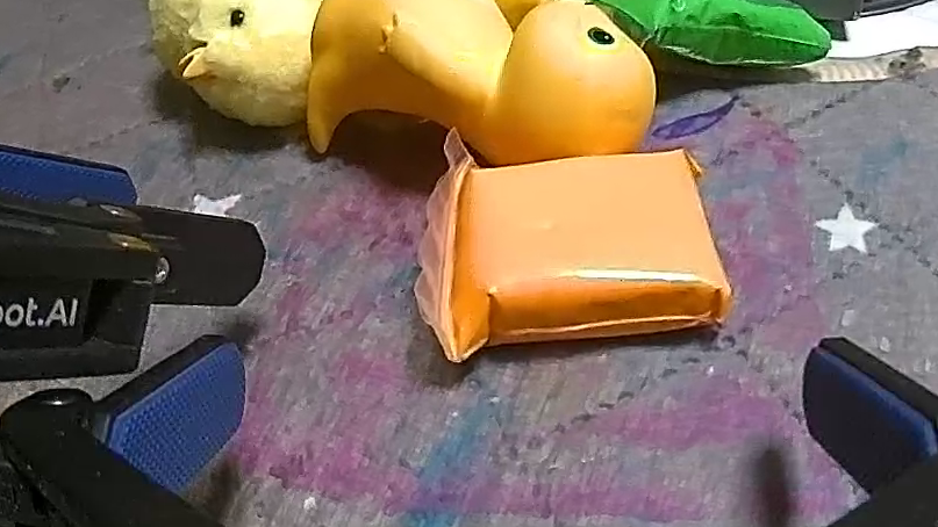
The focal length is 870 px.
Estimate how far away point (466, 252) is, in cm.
18.8
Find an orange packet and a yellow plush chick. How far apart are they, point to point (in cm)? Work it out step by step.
Orange packet: pixel (582, 257), depth ≈ 18.4 cm
Yellow plush chick: pixel (240, 30), depth ≈ 23.5 cm
Offset in the image plane ≈ 10.9 cm
Depth offset = 23.5 − 18.4 = 5.1 cm
Straight-line distance = √(offset in the image plane² + depth offset²) = √(10.9² + 5.1²) = 12.0 cm
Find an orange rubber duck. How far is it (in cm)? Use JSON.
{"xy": [478, 53], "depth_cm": 21.3}
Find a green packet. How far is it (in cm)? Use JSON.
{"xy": [710, 19], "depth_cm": 24.2}
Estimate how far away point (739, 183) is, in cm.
22.8
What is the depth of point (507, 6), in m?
0.257
